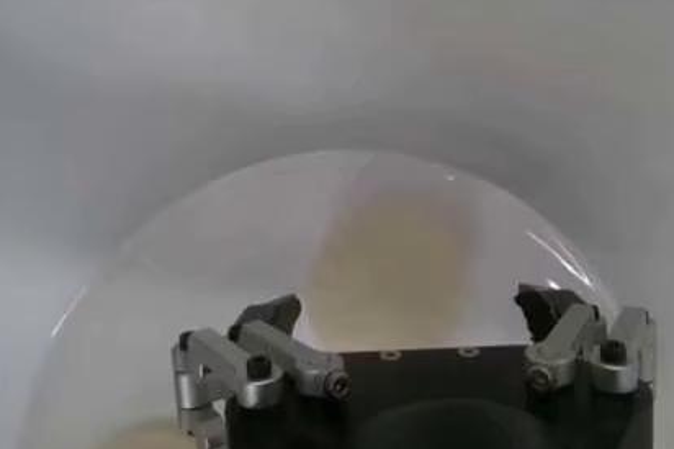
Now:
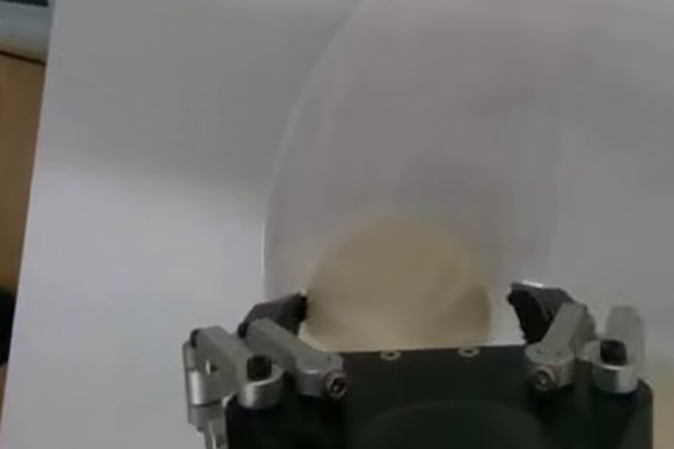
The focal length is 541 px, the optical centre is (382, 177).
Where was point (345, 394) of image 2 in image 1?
on the gripper
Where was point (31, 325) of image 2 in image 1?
out of view
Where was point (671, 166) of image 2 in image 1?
hidden
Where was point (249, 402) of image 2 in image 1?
on the gripper
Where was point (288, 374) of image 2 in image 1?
on the gripper
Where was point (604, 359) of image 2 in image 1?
on the gripper
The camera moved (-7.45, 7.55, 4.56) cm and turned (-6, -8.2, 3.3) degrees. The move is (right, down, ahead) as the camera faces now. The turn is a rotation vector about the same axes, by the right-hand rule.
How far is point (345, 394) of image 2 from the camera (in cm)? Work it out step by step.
Match in image 1: it moves with the camera, so can't triangulate
Depth ≈ 14.6 cm
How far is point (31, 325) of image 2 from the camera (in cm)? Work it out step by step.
Match in image 1: out of view, so can't triangulate
Depth ≈ 25.3 cm
